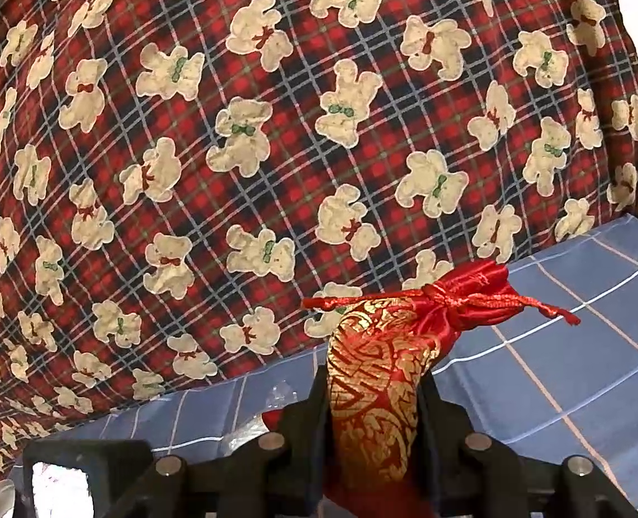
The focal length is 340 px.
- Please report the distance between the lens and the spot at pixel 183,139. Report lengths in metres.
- From where the picture was taken, the spot at pixel 183,139 is about 0.29 m away.
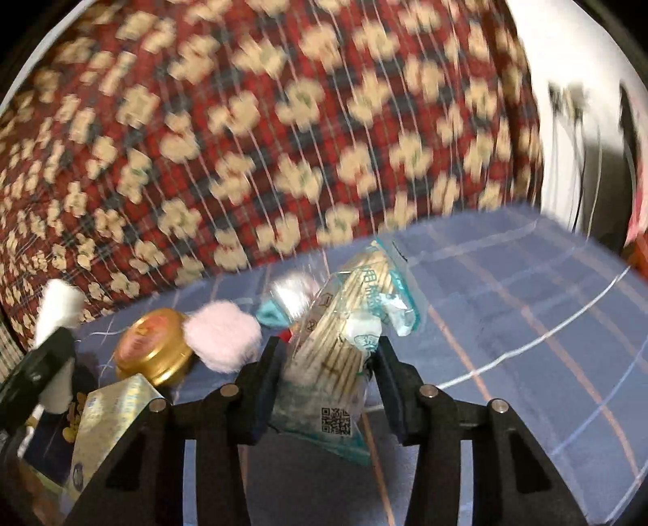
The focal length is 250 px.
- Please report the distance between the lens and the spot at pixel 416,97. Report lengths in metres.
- From where the picture was taken, the spot at pixel 416,97 is about 0.30 m away.
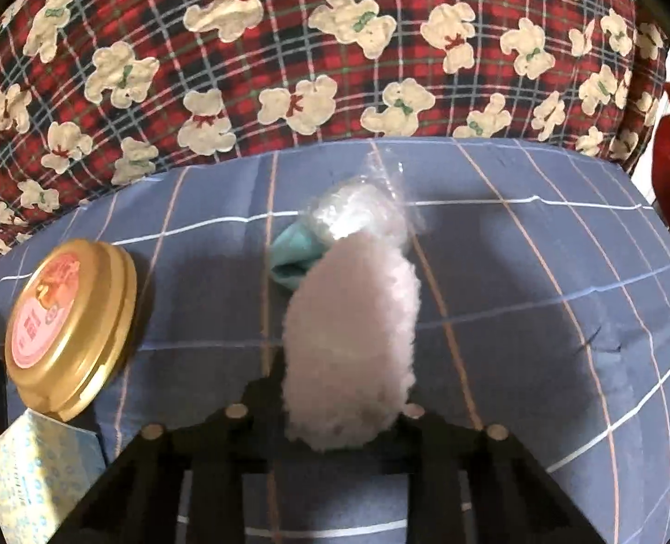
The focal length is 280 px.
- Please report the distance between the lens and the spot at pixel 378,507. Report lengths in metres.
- From where the picture was taken, the spot at pixel 378,507 is about 0.08 m away.
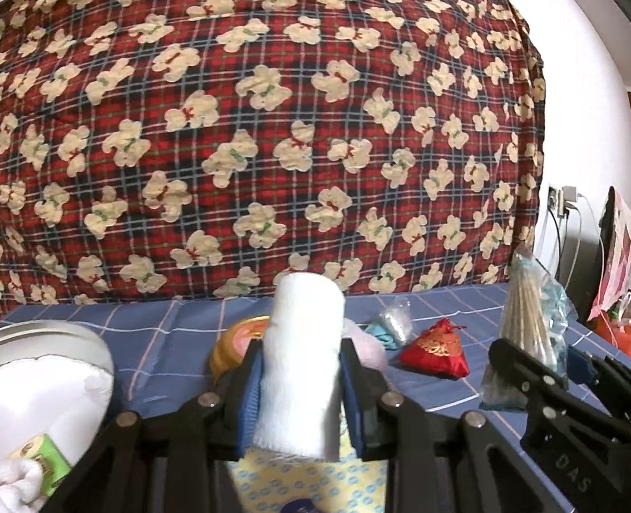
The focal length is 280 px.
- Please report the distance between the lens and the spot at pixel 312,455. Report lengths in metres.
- From where the picture was taken, the spot at pixel 312,455 is about 0.08 m away.
